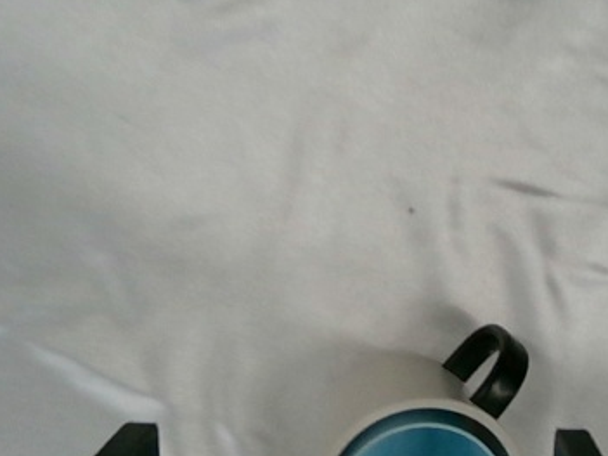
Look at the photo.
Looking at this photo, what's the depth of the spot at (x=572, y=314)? 35.9 cm
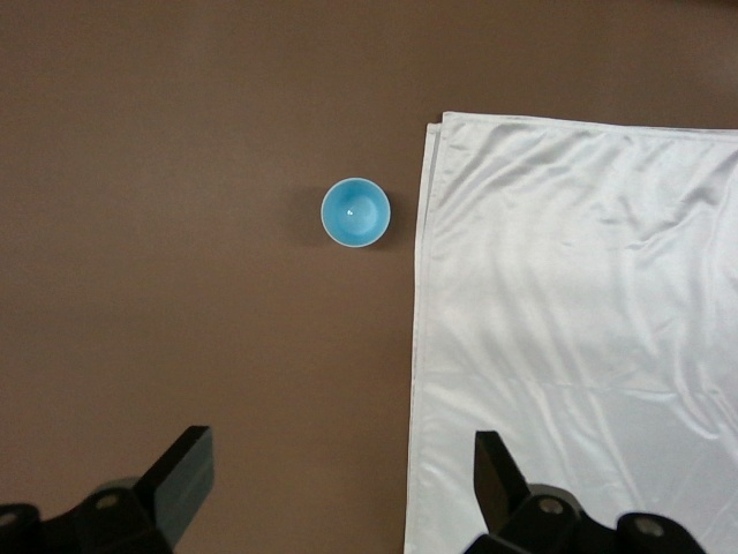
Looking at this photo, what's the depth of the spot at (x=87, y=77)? 55.7 cm
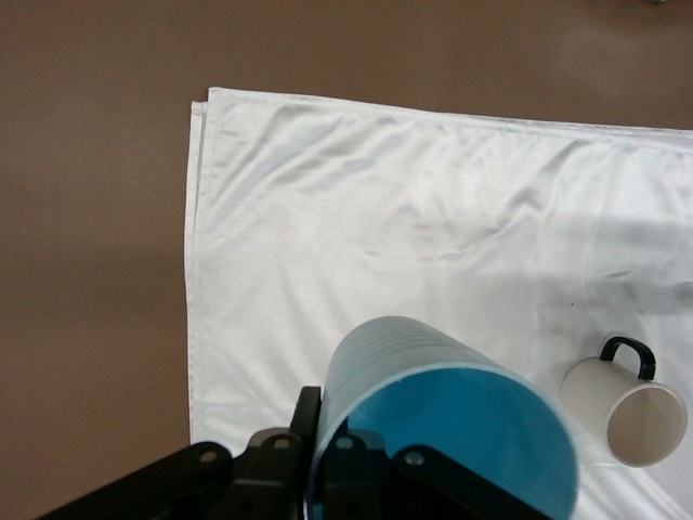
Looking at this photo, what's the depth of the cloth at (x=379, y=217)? 45.6 cm
